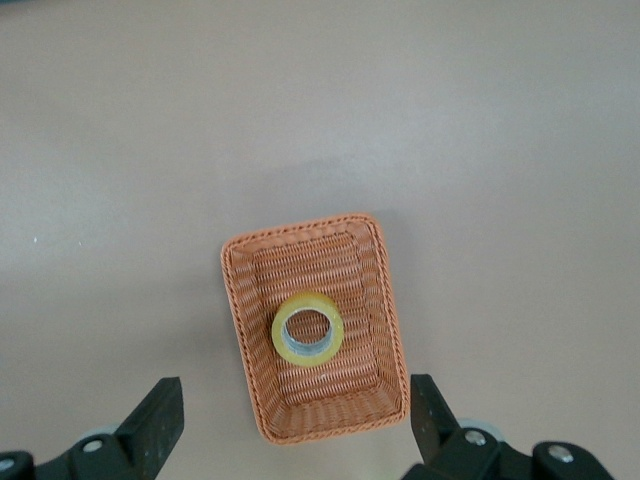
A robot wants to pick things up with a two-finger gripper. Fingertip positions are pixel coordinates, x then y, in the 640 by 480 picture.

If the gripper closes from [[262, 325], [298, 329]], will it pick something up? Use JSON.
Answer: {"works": true}

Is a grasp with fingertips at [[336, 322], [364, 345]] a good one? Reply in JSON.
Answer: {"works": false, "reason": "finger_hits_object"}

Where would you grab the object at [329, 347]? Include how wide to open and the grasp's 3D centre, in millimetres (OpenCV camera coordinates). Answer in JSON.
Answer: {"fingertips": [[321, 328], [348, 331]], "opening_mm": 44, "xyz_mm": [20, 143, 627]}

